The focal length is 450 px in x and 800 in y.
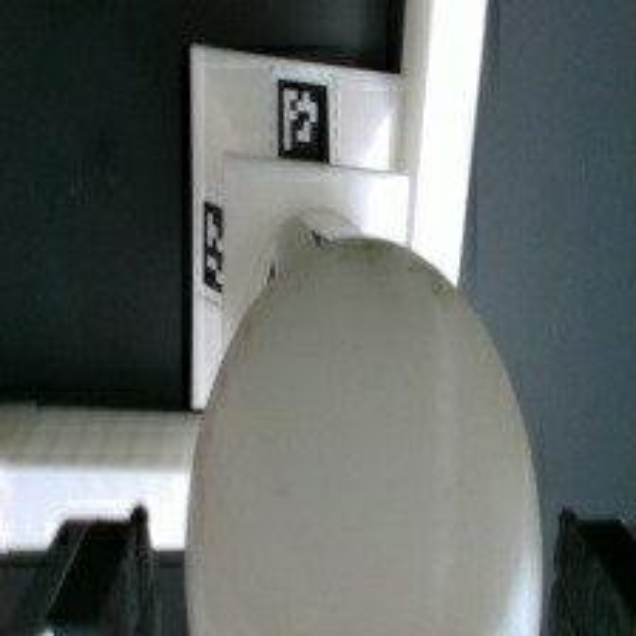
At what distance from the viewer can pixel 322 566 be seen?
70mm

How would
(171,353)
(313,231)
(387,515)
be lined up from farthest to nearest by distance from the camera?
(171,353) > (313,231) > (387,515)

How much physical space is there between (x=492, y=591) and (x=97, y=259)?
6.64 inches

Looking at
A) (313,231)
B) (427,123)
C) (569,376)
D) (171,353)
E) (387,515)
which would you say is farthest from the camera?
(569,376)

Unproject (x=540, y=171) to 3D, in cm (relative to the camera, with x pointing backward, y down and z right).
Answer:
(-20.8, -3.7, 10.1)

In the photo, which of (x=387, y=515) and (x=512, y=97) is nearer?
(x=387, y=515)

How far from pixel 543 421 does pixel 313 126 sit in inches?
5.99

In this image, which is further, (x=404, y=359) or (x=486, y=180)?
(x=486, y=180)

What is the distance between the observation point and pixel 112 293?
0.188 meters

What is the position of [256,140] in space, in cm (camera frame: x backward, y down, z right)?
(-16.7, -3.6, -2.4)

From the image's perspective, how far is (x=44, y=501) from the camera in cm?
16.8

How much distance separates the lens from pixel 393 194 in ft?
0.435

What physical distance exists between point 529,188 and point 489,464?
15.8 centimetres

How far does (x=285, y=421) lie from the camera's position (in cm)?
7.4

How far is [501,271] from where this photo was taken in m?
0.214

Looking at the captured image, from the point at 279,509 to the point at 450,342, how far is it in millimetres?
33

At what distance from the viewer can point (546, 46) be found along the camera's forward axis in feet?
0.651

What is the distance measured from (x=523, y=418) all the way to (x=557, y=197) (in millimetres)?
65

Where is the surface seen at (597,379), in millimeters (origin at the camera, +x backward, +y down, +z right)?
(-234, 19, 143)

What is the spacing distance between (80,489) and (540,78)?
0.703 ft

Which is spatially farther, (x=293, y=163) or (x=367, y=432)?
(x=293, y=163)

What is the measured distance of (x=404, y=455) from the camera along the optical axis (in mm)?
73

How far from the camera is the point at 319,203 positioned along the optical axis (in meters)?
0.130
